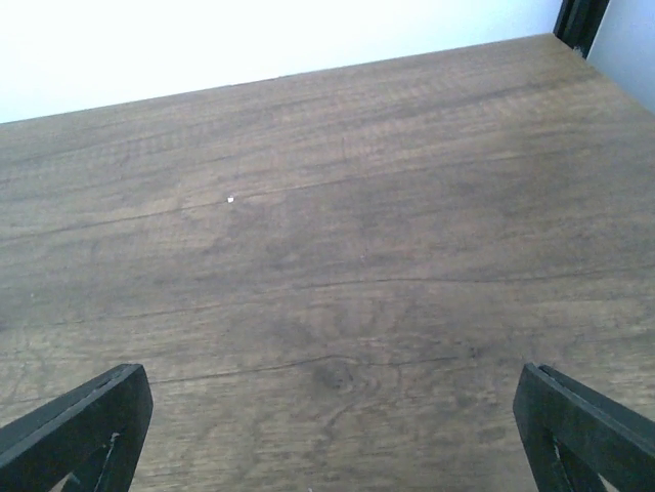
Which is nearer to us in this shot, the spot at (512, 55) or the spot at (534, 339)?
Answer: The spot at (534, 339)
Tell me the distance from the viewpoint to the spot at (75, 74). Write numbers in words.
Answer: Thirty-nine centimetres
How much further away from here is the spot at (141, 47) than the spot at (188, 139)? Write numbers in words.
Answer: Five centimetres
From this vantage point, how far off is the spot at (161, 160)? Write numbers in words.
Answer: Thirty-one centimetres
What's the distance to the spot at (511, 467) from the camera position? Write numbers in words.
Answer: Fifteen centimetres
